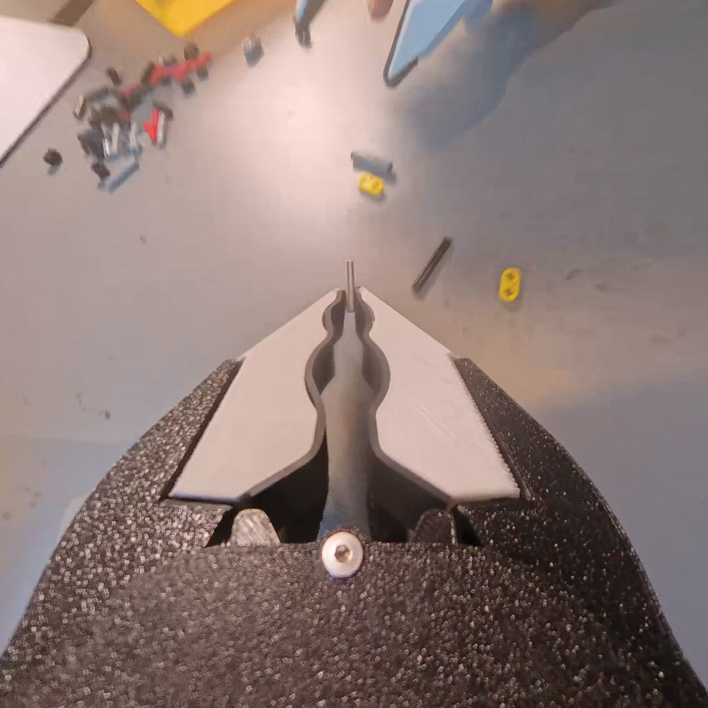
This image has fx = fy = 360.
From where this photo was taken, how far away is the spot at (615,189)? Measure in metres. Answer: It's roughly 0.168 m from the lens.
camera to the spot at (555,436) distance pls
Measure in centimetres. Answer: Around 14.5 cm.
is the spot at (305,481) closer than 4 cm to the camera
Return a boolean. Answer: False
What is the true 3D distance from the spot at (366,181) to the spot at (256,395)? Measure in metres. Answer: Roughly 0.148 m.
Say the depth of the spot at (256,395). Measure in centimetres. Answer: 8.6 cm.
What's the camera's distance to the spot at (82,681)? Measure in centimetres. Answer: 4.3 cm, roughly.
